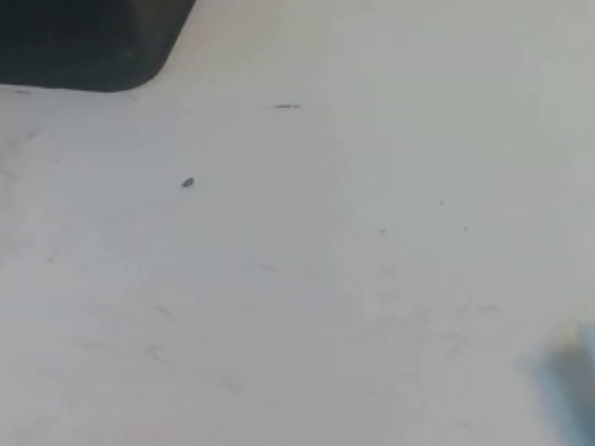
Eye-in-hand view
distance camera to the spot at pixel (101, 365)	29.2 centimeters
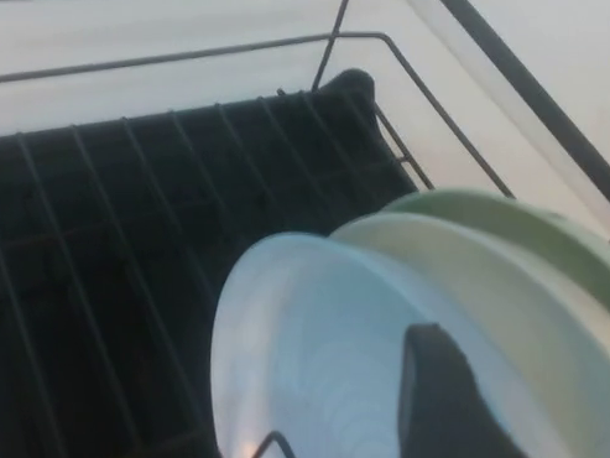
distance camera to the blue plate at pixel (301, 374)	26.2 centimeters
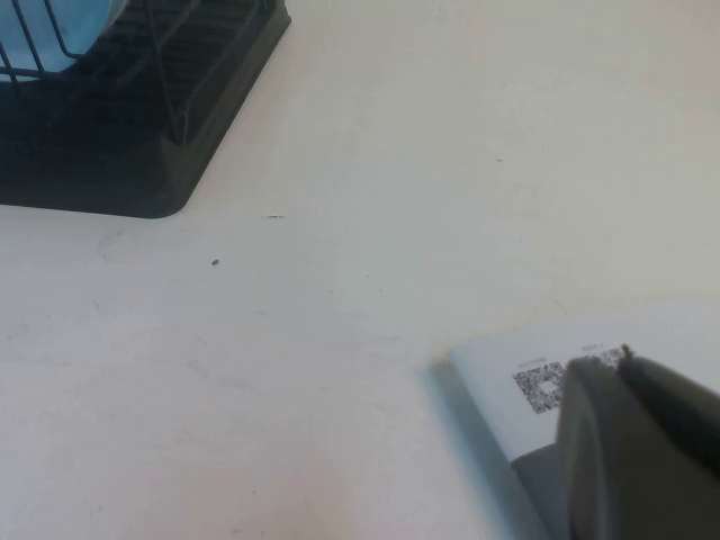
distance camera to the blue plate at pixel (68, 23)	42.9 centimeters
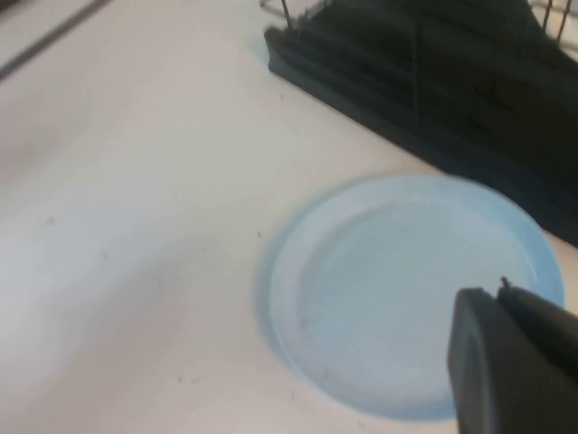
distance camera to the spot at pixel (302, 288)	39.7 centimeters
